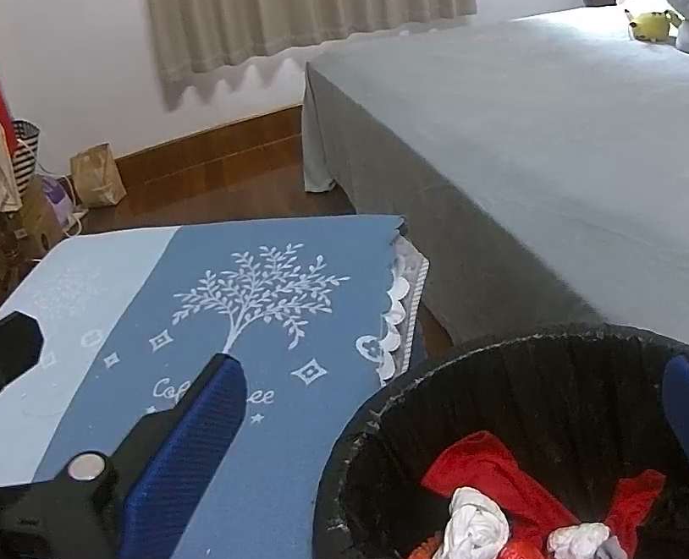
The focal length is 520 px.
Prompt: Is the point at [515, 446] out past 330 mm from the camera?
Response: Yep.

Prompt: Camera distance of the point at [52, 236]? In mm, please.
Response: I'd say 1973 mm.

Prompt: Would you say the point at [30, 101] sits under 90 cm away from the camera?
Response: Nope.

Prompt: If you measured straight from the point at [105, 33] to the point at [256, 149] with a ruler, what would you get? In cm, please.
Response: Around 93.4 cm.

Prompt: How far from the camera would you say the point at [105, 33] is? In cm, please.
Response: 196.3 cm or so.

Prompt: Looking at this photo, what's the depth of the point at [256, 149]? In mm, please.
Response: 2441 mm or so.

